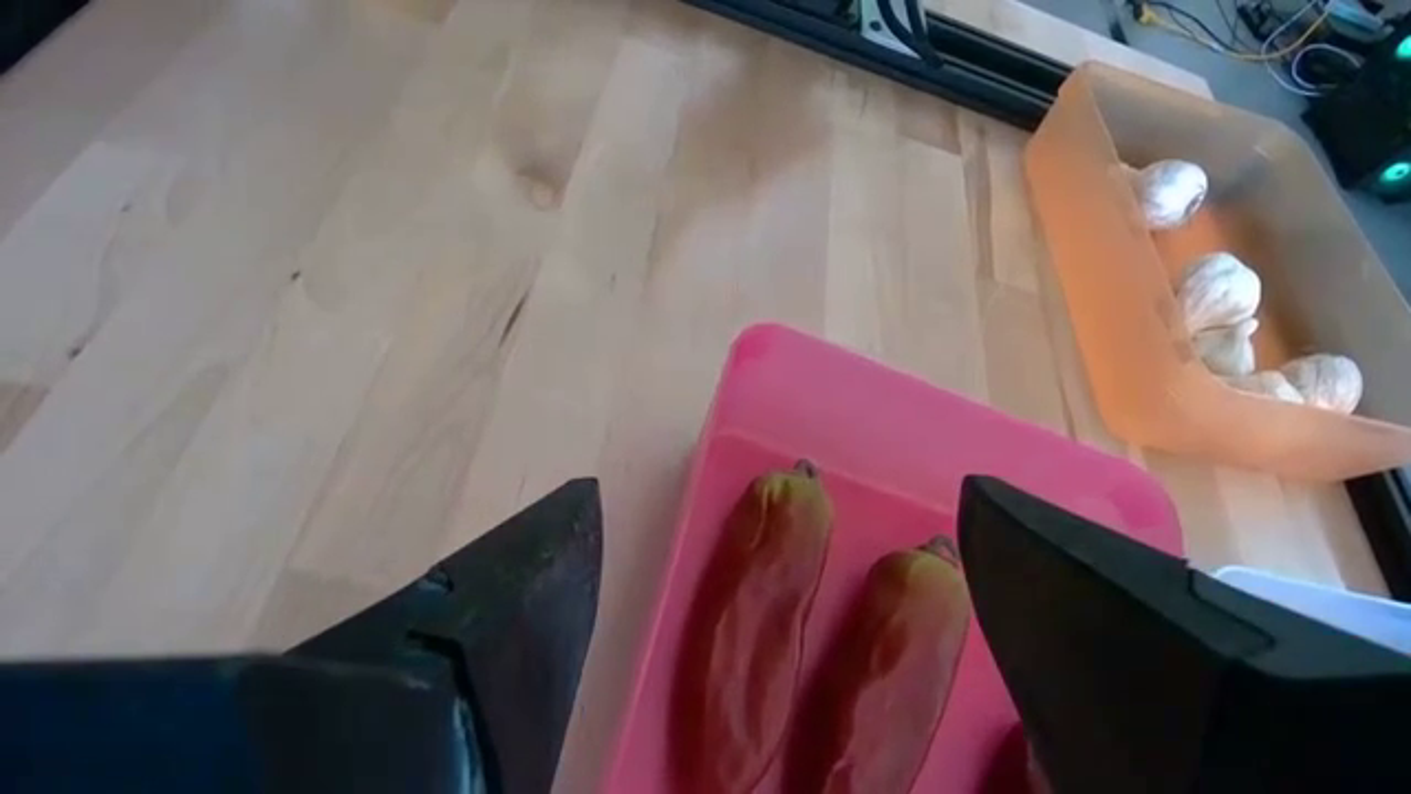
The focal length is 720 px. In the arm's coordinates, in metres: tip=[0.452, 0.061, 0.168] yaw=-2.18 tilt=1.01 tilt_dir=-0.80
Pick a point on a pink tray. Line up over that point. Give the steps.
Pink tray: pixel (816, 404)
Spot straight below the gripper: (594, 725)
Error right in the picture: about 0.072 m
Error up in the picture: about 0.115 m
Picture right, in the arm's axes = (cos(yaw), sin(yaw)) = (cos(-2.18), sin(-2.18)) = (-0.572, -0.820)
Picture up, in the arm's axes = (-sin(yaw), cos(yaw)) = (0.820, -0.572)
Move = error right * picture right + error up * picture up = 0.072 * (-0.572, -0.820) + 0.115 * (0.820, -0.572) = (0.053, -0.125) m
New position = tip + move = (0.452, 0.061) + (0.053, -0.125) = (0.505, -0.064) m
Length of the move = sqrt(0.053^2 + (-0.125)^2) = 0.136 m
Lined up before moving (within 0.02 m)? 0.136 >= 0.02, so no
